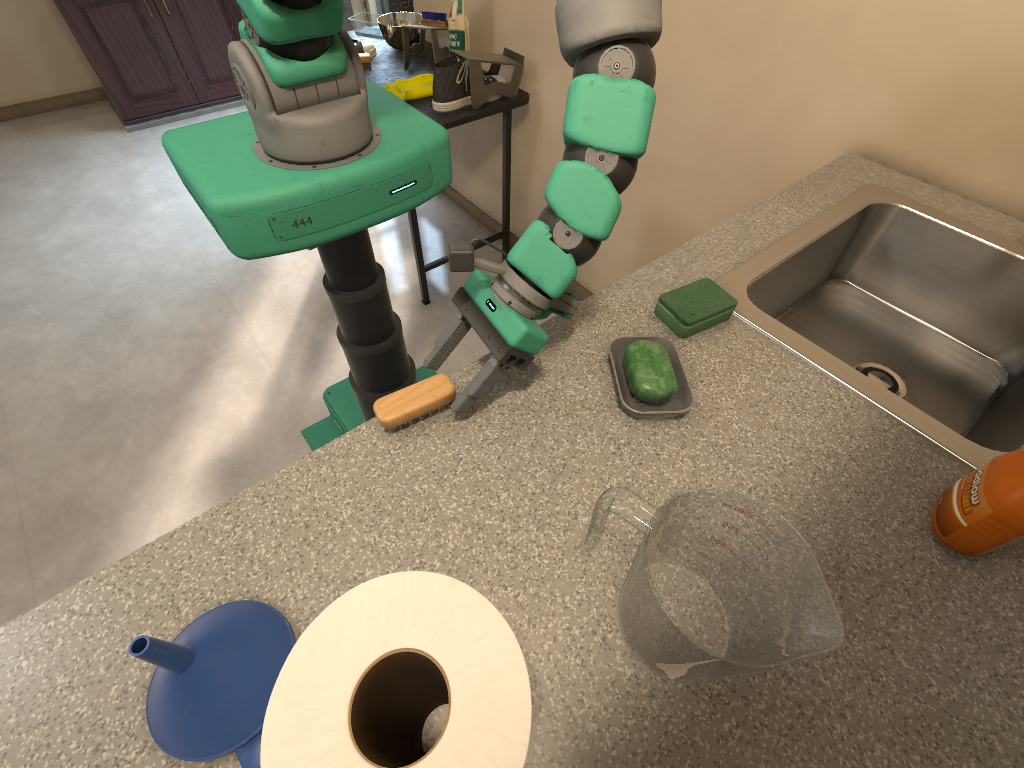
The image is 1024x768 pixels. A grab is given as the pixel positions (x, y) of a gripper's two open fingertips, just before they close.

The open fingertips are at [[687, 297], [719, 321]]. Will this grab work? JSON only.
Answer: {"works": false, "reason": "too_narrow"}

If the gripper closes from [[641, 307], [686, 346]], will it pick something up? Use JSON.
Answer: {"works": false, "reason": "slips"}

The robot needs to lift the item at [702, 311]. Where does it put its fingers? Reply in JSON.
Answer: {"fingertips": [[654, 302], [696, 339]]}

